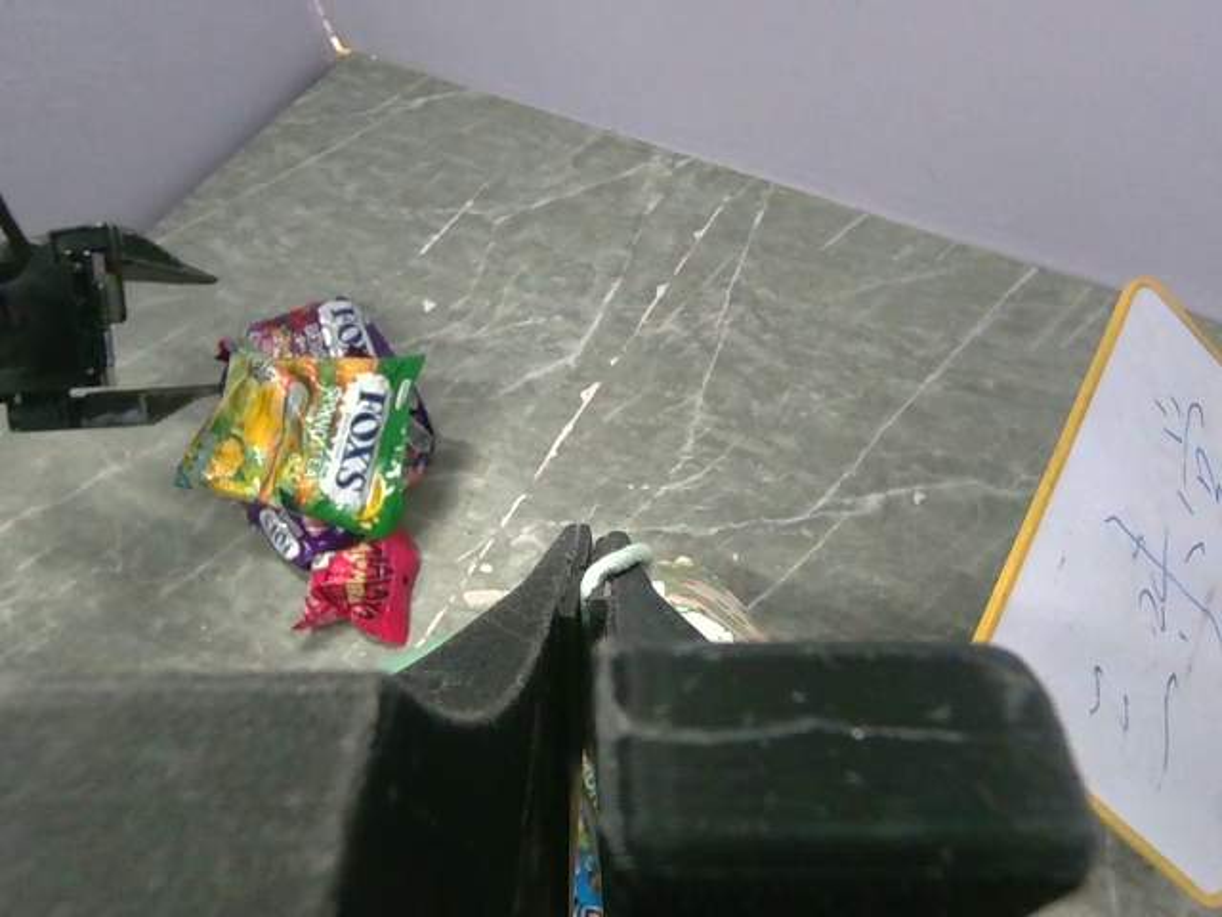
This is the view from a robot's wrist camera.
Prompt: Can I get the width of the green snack packet at 302,434 (metres)? Digits only.
Response: 0.141

Prompt: Okay, the purple packet at 319,329 versus the red candy at 363,583: which one's closer to the camera?
Response: red candy

Prompt: Tell me the distance between the red candy at 363,583 and the green snack packet at 302,434. Answer in metres. Digits only.
Response: 0.115

